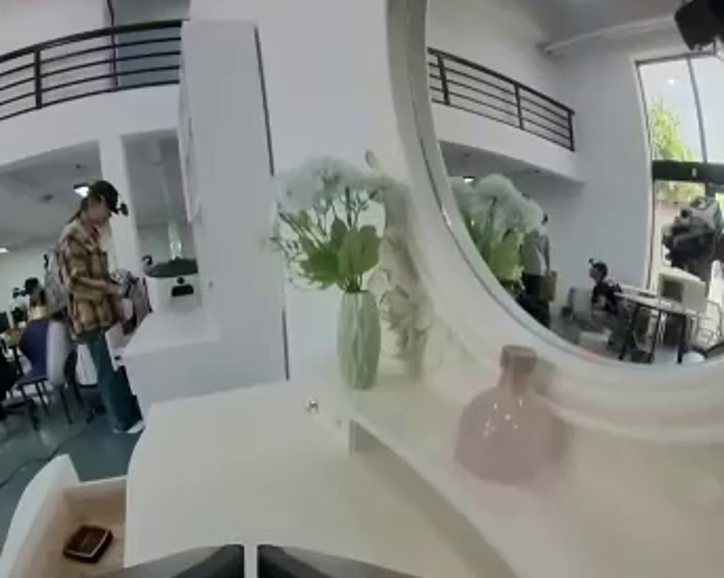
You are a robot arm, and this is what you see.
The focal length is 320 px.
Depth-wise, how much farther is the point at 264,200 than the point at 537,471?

845 mm

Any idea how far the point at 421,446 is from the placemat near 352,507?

Not found

